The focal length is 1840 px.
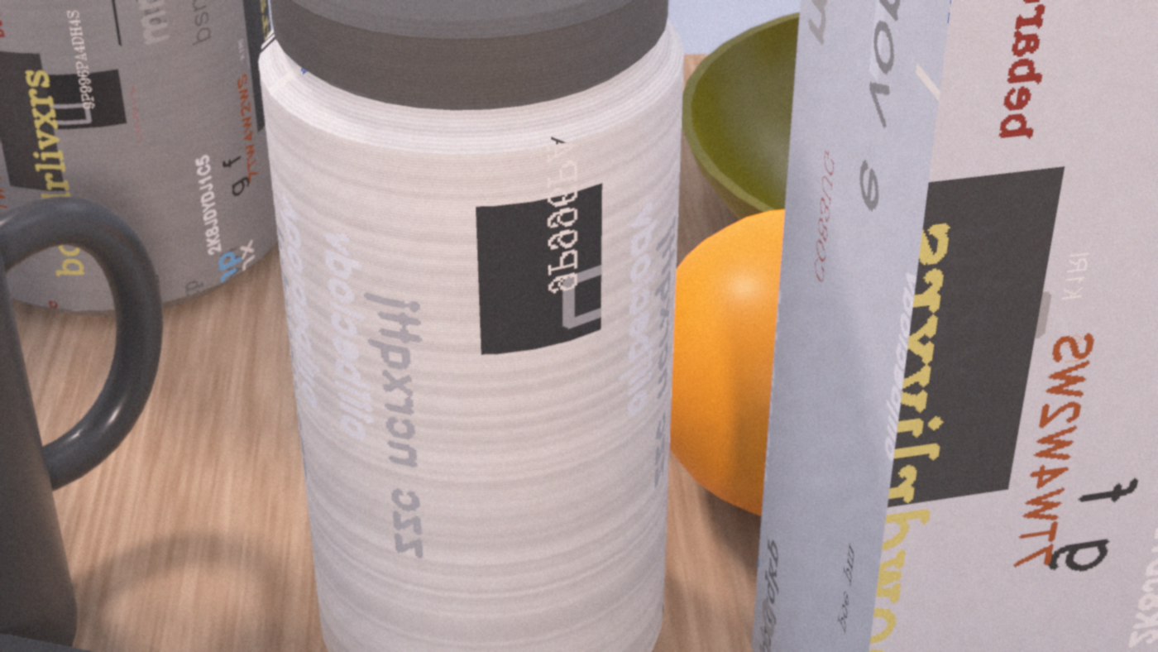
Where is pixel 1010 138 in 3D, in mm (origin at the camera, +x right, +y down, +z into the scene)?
(58, -25, 249)

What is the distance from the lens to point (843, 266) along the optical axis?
29.0 centimetres

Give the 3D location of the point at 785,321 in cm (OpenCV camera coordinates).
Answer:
(3.6, -0.1, 32.5)

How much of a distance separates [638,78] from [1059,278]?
0.073m

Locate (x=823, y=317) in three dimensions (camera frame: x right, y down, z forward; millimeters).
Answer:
(40, -1, 303)

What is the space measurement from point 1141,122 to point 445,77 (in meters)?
0.100

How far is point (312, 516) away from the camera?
1.148ft

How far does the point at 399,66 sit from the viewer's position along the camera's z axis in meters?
0.275

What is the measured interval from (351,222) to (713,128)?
0.758 feet

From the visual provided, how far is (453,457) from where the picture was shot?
31.3 centimetres

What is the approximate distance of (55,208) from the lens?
1.182 feet

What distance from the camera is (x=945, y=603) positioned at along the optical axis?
0.299 m

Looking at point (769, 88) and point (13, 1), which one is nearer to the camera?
point (13, 1)

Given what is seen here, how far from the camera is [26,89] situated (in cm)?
43.2

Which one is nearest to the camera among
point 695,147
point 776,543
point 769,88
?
point 776,543

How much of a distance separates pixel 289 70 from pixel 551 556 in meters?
0.098

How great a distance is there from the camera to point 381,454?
317 millimetres

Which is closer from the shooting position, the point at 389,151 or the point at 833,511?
the point at 389,151

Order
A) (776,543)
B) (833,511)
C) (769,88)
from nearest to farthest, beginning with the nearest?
(833,511)
(776,543)
(769,88)

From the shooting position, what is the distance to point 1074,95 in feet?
0.812

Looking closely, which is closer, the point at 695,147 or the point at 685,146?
the point at 695,147

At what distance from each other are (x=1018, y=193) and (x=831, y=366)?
5.7cm

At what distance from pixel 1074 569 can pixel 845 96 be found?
0.088 m
